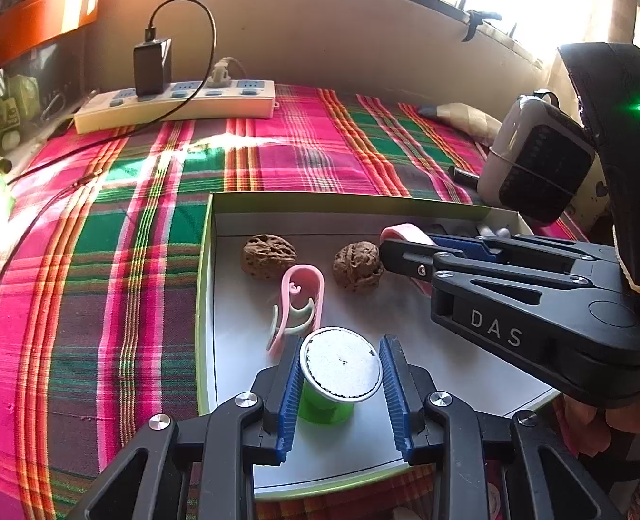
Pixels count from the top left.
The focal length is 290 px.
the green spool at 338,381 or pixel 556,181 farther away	Pixel 556,181.
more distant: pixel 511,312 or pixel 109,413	Pixel 109,413.
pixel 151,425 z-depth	6.2 centimeters.
